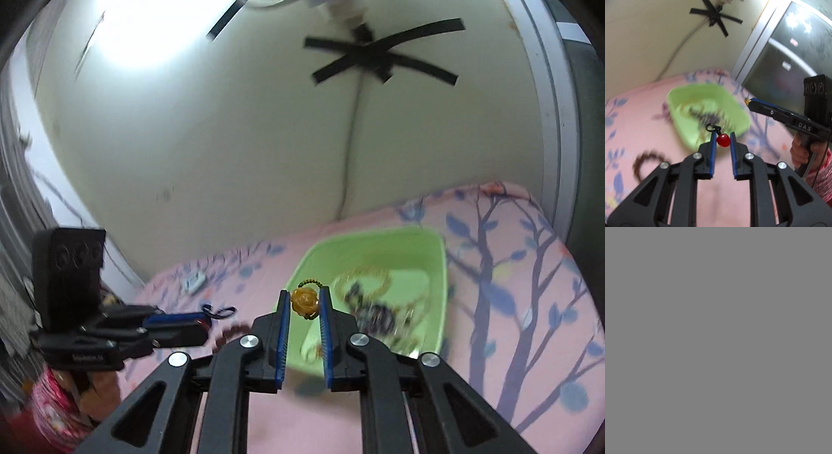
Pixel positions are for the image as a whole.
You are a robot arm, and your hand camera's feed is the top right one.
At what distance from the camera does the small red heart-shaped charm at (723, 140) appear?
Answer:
It's 11.4 cm away.
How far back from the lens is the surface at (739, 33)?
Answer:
Roughly 36.2 cm.
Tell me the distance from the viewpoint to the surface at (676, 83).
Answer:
34.5 cm.
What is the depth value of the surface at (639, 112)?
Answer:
Around 23.1 cm.
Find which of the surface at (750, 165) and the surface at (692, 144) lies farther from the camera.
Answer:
It would be the surface at (692, 144).
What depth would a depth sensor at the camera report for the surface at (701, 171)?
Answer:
6.8 cm from the camera.
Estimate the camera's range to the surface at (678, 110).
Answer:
27.5 cm, roughly.
